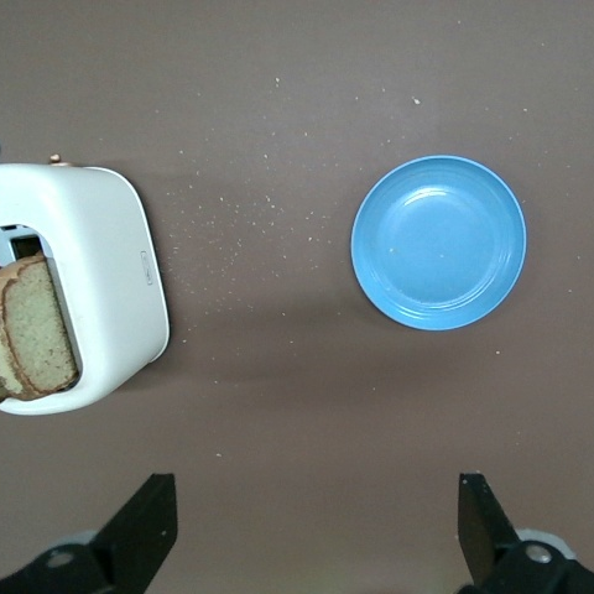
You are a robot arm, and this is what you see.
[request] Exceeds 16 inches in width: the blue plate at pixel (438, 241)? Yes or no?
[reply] no
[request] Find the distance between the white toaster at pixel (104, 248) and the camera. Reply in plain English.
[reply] Looks like 17.3 inches.
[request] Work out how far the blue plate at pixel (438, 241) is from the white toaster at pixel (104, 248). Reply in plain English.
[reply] My estimate is 13.8 inches.
